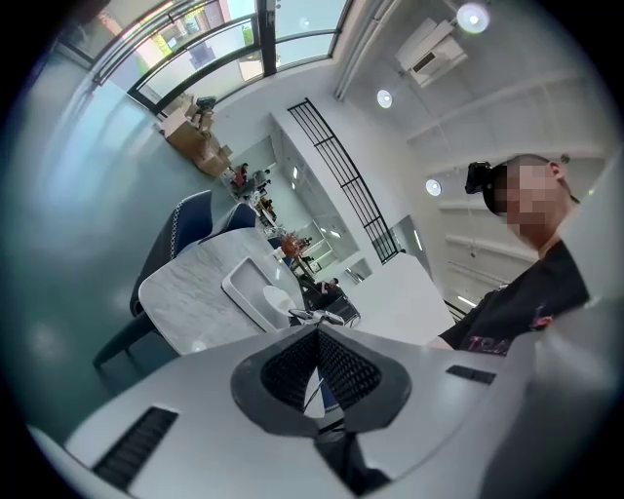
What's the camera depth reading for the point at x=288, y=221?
601 cm

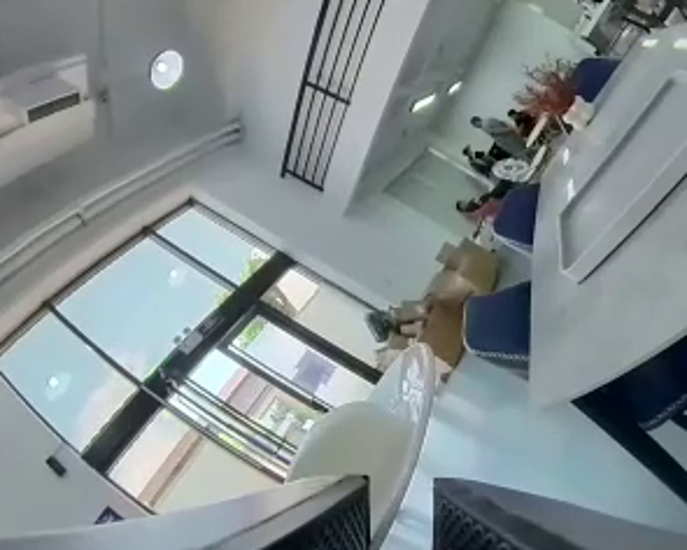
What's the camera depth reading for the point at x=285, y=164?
576 cm

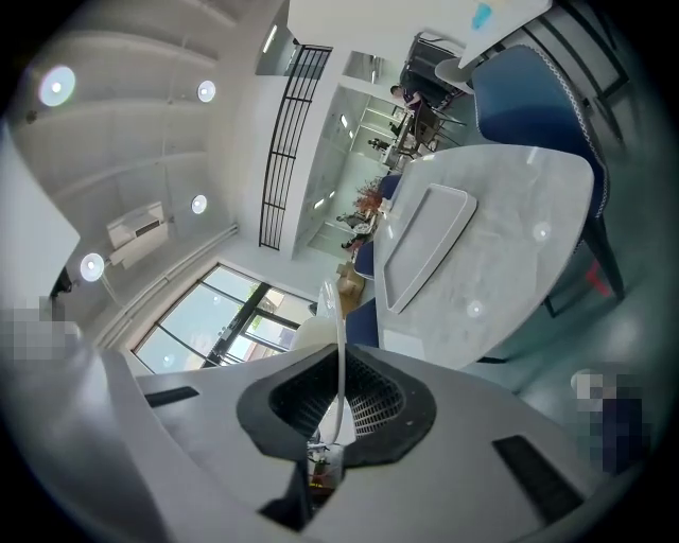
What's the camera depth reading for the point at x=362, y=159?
518 cm

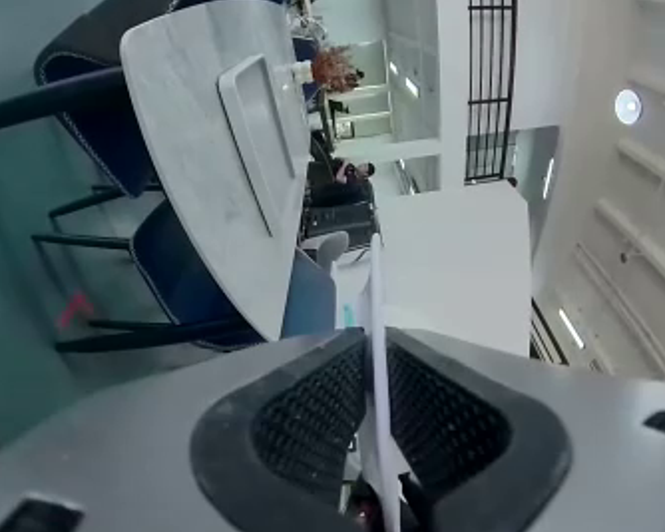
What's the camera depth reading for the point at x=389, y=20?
454 cm

